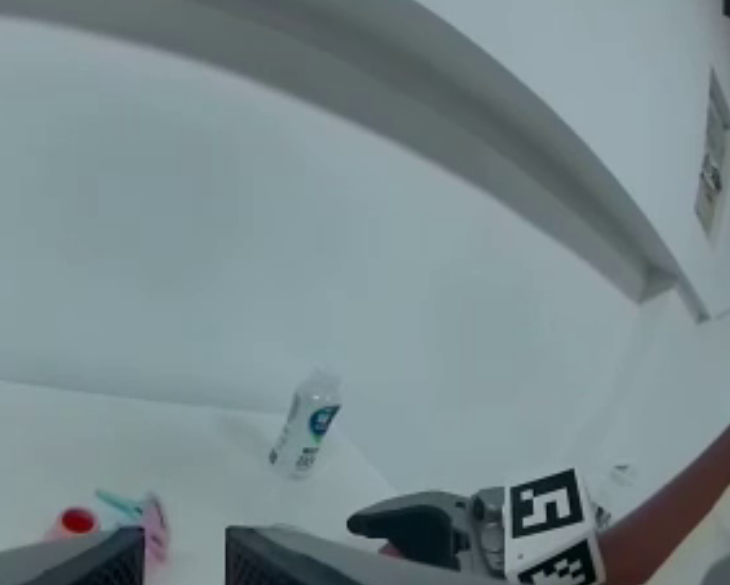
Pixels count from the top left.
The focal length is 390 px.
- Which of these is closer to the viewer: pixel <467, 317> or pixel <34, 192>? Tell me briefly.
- Comparing pixel <467, 317> with pixel <34, 192>, the nearer to the camera is pixel <34, 192>.
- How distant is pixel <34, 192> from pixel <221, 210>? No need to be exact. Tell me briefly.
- The direct distance between pixel <221, 210> and pixel <34, 192> works out to 310 mm.
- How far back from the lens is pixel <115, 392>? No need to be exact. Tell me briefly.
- The camera is separated from pixel <115, 392> by 585 mm.
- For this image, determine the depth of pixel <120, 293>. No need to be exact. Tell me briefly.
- Relative to the camera, pixel <120, 293> sits at a depth of 558 mm.
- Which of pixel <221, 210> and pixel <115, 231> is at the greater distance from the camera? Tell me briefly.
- Seen from the camera, of pixel <221, 210> and pixel <115, 231> the further one is pixel <221, 210>.
